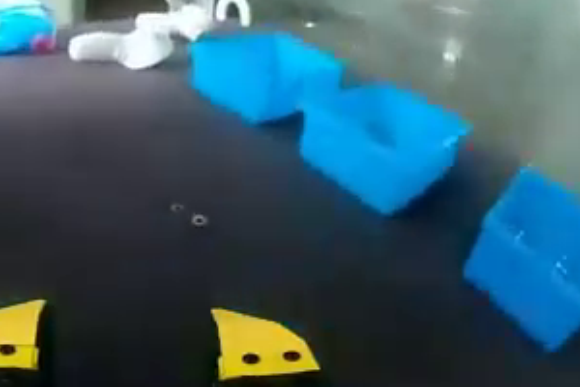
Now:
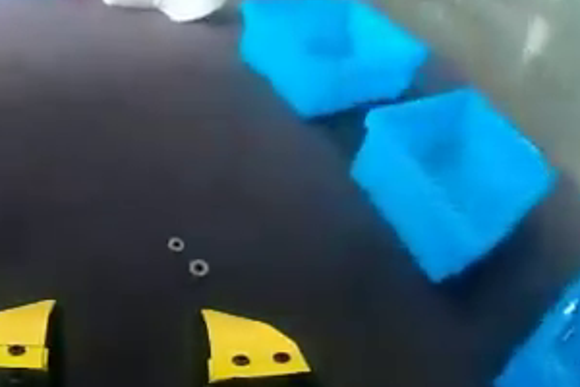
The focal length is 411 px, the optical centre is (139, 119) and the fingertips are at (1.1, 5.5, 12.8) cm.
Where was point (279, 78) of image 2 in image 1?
[228, 97]
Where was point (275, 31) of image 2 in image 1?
[220, 62]
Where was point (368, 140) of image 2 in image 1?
[310, 121]
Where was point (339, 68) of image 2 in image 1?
[277, 84]
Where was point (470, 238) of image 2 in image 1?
[408, 168]
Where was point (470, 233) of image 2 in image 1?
[407, 163]
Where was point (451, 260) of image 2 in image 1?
[397, 190]
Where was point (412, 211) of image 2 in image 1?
[356, 162]
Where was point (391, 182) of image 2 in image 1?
[333, 146]
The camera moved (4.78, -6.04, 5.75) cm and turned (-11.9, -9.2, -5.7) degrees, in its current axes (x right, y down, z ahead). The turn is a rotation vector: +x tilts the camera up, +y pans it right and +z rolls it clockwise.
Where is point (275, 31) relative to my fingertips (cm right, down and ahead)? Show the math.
Match in image 1: (220, 62)
Lens distortion: small
With the camera's turn undone = (220, 62) rotated by (11.9, 9.2, 5.7) degrees = (308, -21)
Disparity in y = -21 - 31 = -52 px
Pixels from centre = -21 - 119 = -140 px
Depth = (focal length · move down - pixels from centre · move ahead) / disparity = (411 · (-6.04) - (-140) · 5.75) / (-52) = (-2482.44 - (-805)) / (-52) = -1677.44 / (-52) = 32.3 cm
Right of the camera ≈ 11.3 cm
Down from the camera ≈ -7.2 cm
Offset = (right, down, depth) - fingertips = (11.3, -7.2, 32.3) - (1.1, 5.5, 12.8) = (10.2, -12.7, 19.5) cm
Is that point where the fingertips would close? no
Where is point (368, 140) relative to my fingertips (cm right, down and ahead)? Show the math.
Match in image 1: (310, 121)
Lens distortion: noticeable, but triangulation still works here
With the camera's turn undone = (310, 121) rotated by (11.9, 9.2, 5.7) degrees = (401, 53)
Disparity in y = 53 - 140 = -87 px
Pixels from centre = 53 - 119 = -66 px
Depth = (focal length · move down - pixels from centre · move ahead) / disparity = (411 · (-6.04) - (-66) · 5.75) / (-87) = (-2482.44 - (-379.5)) / (-87) = -2102.94 / (-87) = 24.2 cm
Right of the camera ≈ 15.2 cm
Down from the camera ≈ 1.4 cm
Offset = (right, down, depth) - fingertips = (15.2, 1.4, 24.2) - (1.1, 5.5, 12.8) = (14.1, -4.1, 11.4) cm
Is that point where the fingertips would close? no
